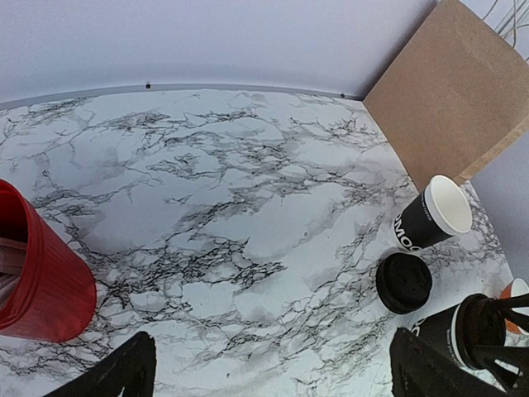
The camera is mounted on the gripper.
(1) Which side of the black lid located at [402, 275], right or left from the camera's view, is nearer to the glossy red cup located at [50, 306] for a hand to reach in?
Solution: left
(2) Which way, right or left in the image, would the black cup located at [471, 324] be shoved if the glossy red cup located at [50, 306] were pushed straight into it?
Solution: right
(3) Swiping the black cup located at [471, 324] toward the gripper: right or left, from the camera's view?
Solution: left
(4) If the two objects were slid sideways until they lined up along the camera's line of sight, which would block the other from view, the black lid or the glossy red cup located at [50, 306]?
Solution: the glossy red cup
(5) Would the black cup located at [471, 324] take up more of the picture if it were relocated to the black lid's position?
Solution: no
